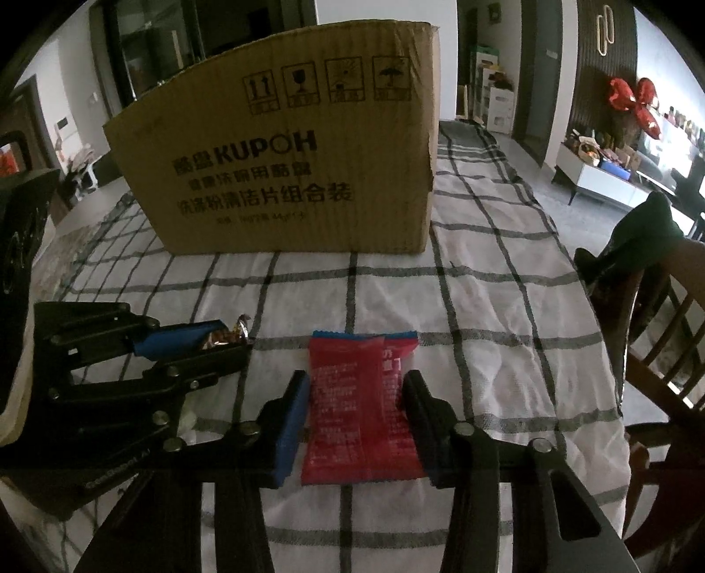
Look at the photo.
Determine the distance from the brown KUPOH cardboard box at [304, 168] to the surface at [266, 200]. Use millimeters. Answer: Roughly 37 mm.
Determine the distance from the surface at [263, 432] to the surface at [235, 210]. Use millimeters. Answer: Roughly 149 mm.
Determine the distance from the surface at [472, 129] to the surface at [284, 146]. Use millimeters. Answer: Roughly 383 mm.
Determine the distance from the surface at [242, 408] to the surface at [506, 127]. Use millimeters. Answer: Roughly 3592 mm.
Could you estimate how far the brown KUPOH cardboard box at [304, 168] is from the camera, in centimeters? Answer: Roughly 13.7 cm.
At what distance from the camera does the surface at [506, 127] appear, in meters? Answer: Roughly 2.357 m.
